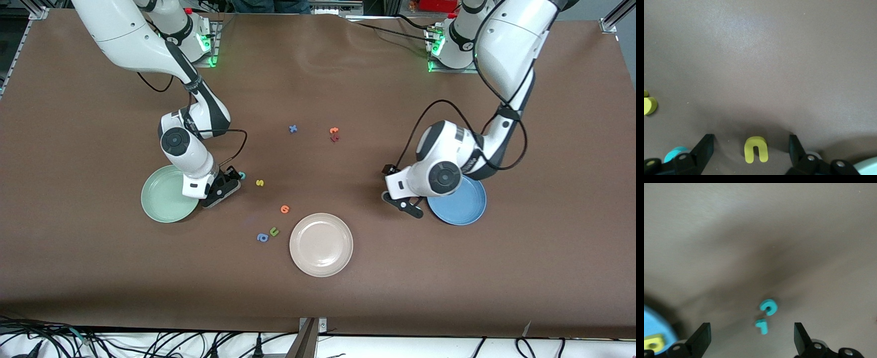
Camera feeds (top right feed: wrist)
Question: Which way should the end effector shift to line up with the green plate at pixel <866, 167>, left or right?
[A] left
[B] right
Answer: [B] right

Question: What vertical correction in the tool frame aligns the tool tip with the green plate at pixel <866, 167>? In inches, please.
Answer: down 0.1 in

